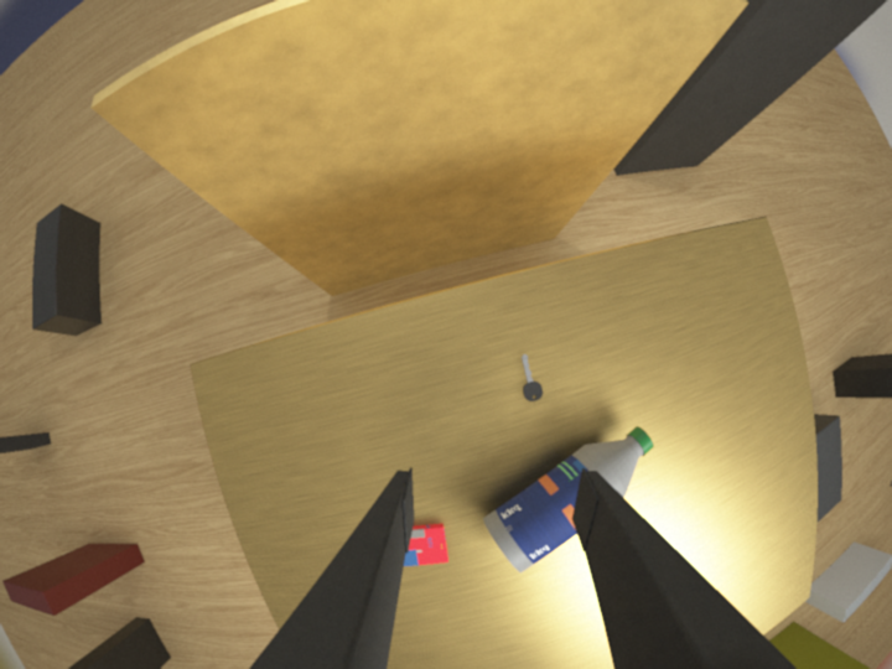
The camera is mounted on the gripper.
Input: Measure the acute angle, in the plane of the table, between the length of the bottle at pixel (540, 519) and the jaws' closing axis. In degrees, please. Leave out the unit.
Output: 36
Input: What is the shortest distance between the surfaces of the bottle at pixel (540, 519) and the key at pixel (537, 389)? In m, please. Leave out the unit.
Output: 0.067
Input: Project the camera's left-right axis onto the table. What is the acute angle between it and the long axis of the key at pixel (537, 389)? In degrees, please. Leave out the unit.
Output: 77
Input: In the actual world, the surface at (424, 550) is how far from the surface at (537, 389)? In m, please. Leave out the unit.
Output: 0.207
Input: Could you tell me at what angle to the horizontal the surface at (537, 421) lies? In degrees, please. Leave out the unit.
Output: 0
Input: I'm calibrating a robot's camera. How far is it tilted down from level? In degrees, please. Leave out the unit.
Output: 84
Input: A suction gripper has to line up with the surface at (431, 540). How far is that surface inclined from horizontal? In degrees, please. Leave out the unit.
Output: 0
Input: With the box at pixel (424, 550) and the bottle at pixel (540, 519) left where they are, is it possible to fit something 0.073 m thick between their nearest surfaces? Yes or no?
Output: No
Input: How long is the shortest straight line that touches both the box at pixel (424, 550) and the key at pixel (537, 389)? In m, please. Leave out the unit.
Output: 0.158
